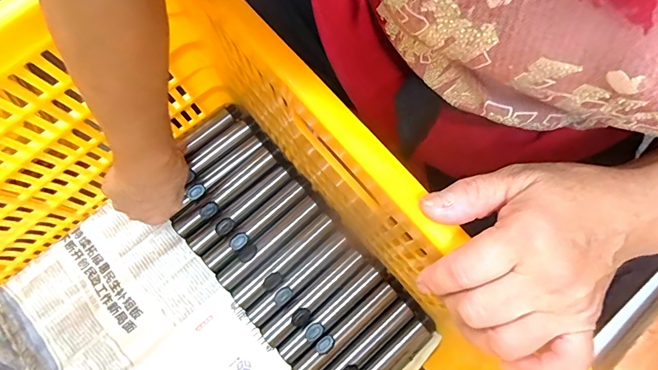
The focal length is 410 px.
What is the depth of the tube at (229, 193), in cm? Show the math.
Endpoints: (177, 232), (269, 154)
Physical span ≈ 14.3 cm
Span in the image = sqrt((269 - 177)^2 + (232 - 154)^2) = 121 px
Depth = focal length * physical span / span in the image = 410 * 14.3 / 121 = 48.5 cm
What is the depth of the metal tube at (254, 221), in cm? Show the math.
Endpoints: (208, 265), (301, 186)
Physical span ≈ 14.3 cm
Span in the image = sqrt((301 - 208)^2 + (265 - 186)^2) = 122 px
Depth = focal length * physical span / span in the image = 410 * 14.3 / 122 = 48.1 cm
